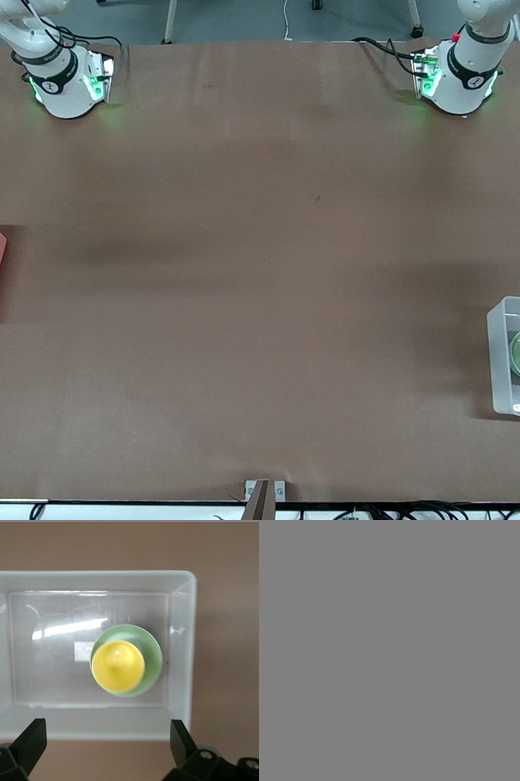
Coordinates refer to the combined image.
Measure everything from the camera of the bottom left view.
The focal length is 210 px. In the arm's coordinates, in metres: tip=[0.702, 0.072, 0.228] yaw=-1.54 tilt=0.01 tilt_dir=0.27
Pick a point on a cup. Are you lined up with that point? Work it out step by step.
Cup: pixel (118, 665)
Spot straight below the gripper: (114, 687)
Offset right in the image: about 0.006 m
Offset up in the image: about 0.031 m
Image right, in the arm's axes = (cos(yaw), sin(yaw)) = (cos(-1.54), sin(-1.54)) = (0.031, -1.000)
Image up, in the arm's axes = (-sin(yaw), cos(yaw)) = (1.000, 0.031)
Move = offset right * image right + offset up * image up = 0.006 * (0.031, -1.000) + 0.031 * (1.000, 0.031) = (0.031, -0.005) m
New position = tip + move = (0.702, 0.072) + (0.031, -0.005) = (0.733, 0.067) m
Distance to move = sqrt(0.031^2 + (-0.005)^2) = 0.031 m
Lined up (within 0.02 m)? 0.031 >= 0.02, so no
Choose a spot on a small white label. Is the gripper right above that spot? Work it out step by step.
Small white label: pixel (82, 650)
Spot straight below the gripper: (114, 687)
Offset right in the image: about -0.063 m
Offset up in the image: about 0.049 m
Image right, in the arm's axes = (cos(yaw), sin(yaw)) = (cos(-1.54), sin(-1.54)) = (0.031, -1.000)
Image up, in the arm's axes = (-sin(yaw), cos(yaw)) = (1.000, 0.031)
Move = offset right * image right + offset up * image up = -0.063 * (0.031, -1.000) + 0.049 * (1.000, 0.031) = (0.047, 0.065) m
New position = tip + move = (0.702, 0.072) + (0.047, 0.065) = (0.749, 0.137) m
Distance to move = sqrt(0.047^2 + 0.065^2) = 0.080 m
Lined up (within 0.02 m)? 0.080 >= 0.02, so no
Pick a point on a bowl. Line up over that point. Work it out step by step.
Bowl: pixel (151, 656)
Spot straight below the gripper: (114, 687)
Offset right in the image: about 0.059 m
Offset up in the image: about 0.041 m
Image right, in the arm's axes = (cos(yaw), sin(yaw)) = (cos(-1.54), sin(-1.54)) = (0.031, -1.000)
Image up, in the arm's axes = (-sin(yaw), cos(yaw)) = (1.000, 0.031)
Move = offset right * image right + offset up * image up = 0.059 * (0.031, -1.000) + 0.041 * (1.000, 0.031) = (0.043, -0.058) m
New position = tip + move = (0.702, 0.072) + (0.043, -0.058) = (0.745, 0.014) m
Distance to move = sqrt(0.043^2 + (-0.058)^2) = 0.072 m
Lined up before moving (within 0.02 m)? 0.072 >= 0.02, so no
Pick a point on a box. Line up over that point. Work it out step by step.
Box: pixel (76, 573)
Spot straight below the gripper: (114, 687)
Offset right in the image: about -0.047 m
Offset up in the image: about 0.158 m
Image right, in the arm's axes = (cos(yaw), sin(yaw)) = (cos(-1.54), sin(-1.54)) = (0.031, -1.000)
Image up, in the arm's axes = (-sin(yaw), cos(yaw)) = (1.000, 0.031)
Move = offset right * image right + offset up * image up = -0.047 * (0.031, -1.000) + 0.158 * (1.000, 0.031) = (0.157, 0.052) m
New position = tip + move = (0.702, 0.072) + (0.157, 0.052) = (0.859, 0.124) m
Distance to move = sqrt(0.157^2 + 0.052^2) = 0.165 m
Lined up before moving (within 0.02 m)? 0.165 >= 0.02, so no
